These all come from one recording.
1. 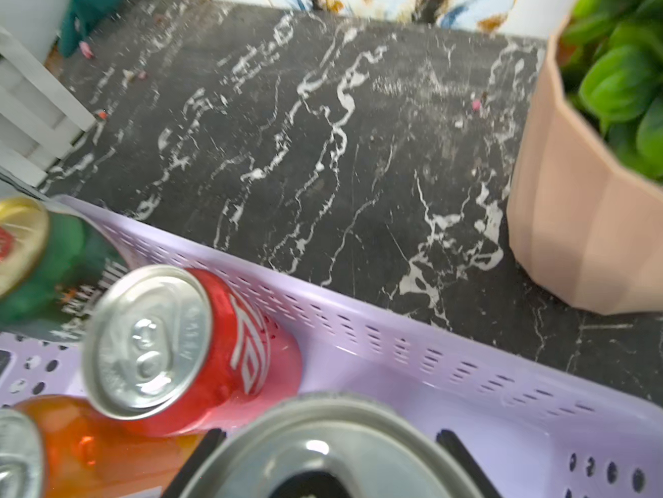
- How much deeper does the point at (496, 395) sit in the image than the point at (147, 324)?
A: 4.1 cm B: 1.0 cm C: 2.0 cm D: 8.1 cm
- A
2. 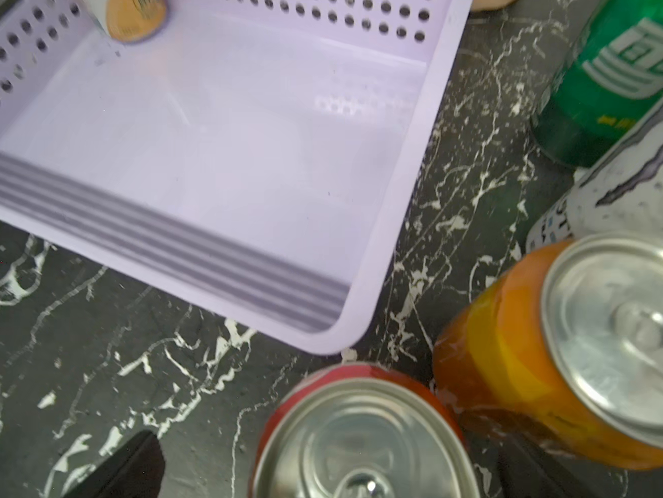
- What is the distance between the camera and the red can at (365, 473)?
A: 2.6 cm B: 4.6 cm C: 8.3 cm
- C
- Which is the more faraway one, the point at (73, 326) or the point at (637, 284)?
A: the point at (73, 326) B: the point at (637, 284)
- A
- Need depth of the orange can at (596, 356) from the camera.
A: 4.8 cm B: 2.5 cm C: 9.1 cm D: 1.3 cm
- C
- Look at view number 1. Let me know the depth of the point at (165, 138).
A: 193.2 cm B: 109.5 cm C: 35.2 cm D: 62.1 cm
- C
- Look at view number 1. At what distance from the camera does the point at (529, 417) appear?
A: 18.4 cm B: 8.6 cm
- A
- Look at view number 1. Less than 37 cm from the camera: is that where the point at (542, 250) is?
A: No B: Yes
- B
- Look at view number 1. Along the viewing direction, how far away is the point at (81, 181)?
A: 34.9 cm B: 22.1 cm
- A
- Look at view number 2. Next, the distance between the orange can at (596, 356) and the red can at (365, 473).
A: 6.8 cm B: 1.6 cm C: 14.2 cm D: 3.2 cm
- A
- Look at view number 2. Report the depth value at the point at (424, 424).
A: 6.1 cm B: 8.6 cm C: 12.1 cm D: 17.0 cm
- B
